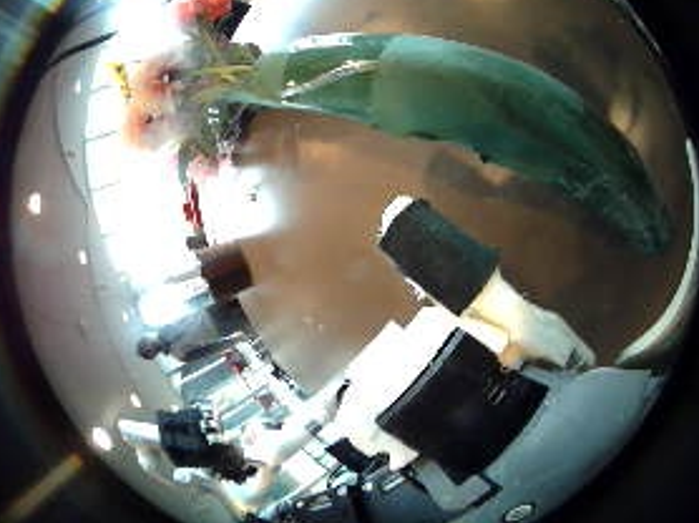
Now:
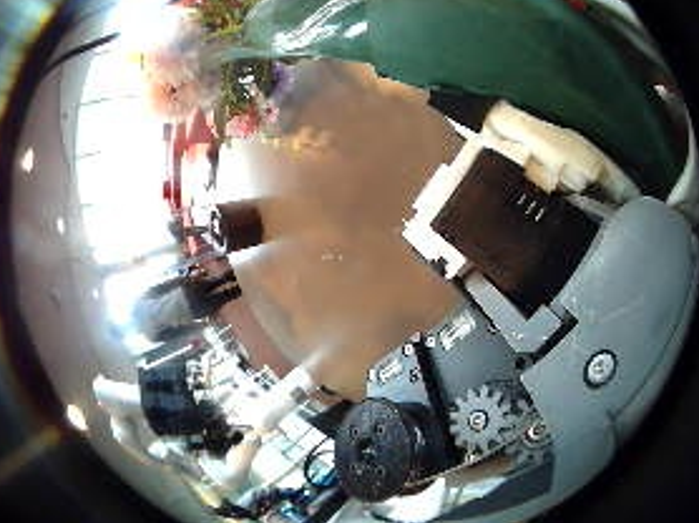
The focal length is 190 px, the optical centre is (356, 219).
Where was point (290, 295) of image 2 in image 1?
[288, 342]
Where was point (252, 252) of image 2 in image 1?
[249, 293]
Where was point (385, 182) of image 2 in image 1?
[356, 247]
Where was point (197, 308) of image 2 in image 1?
[222, 326]
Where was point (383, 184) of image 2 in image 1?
[353, 250]
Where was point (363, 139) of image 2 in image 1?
[317, 179]
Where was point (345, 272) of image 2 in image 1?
[331, 341]
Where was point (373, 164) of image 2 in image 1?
[335, 218]
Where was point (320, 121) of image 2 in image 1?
[270, 155]
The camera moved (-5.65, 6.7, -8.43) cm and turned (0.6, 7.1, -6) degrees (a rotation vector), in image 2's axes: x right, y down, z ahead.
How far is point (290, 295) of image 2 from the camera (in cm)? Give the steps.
In image 1: (288, 342)
Lens distortion: too large to triangulate
Estimated depth ≈ 39.3 cm
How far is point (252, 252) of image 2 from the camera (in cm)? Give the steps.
In image 1: (249, 293)
Lens distortion: too large to triangulate
Estimated depth ≈ 45.3 cm
